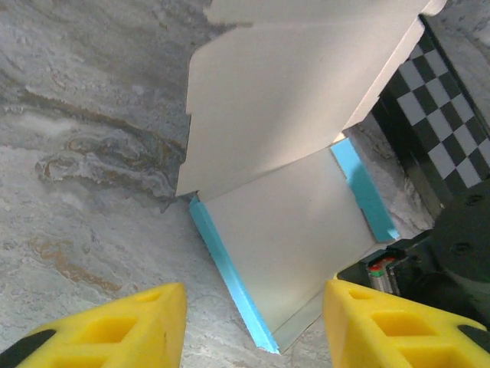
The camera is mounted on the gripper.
What's the lateral misalignment of the checkerboard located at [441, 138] relative to the jaws, in inches? right by 10
remaining TCP advance to the checkerboard, in inches? Just the number. 13
